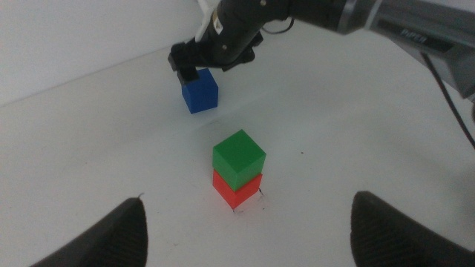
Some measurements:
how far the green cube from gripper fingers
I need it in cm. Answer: Around 30.7 cm.
